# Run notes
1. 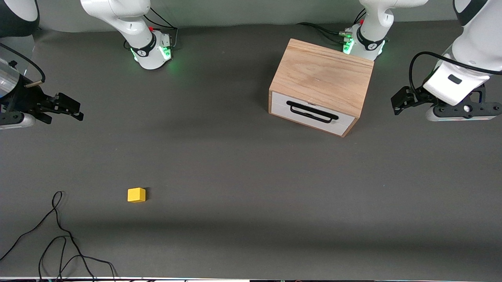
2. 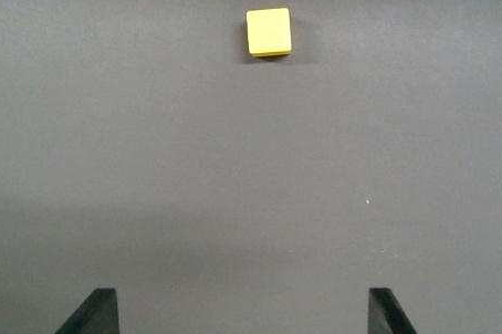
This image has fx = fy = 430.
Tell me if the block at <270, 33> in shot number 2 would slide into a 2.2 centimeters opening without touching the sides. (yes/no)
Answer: No
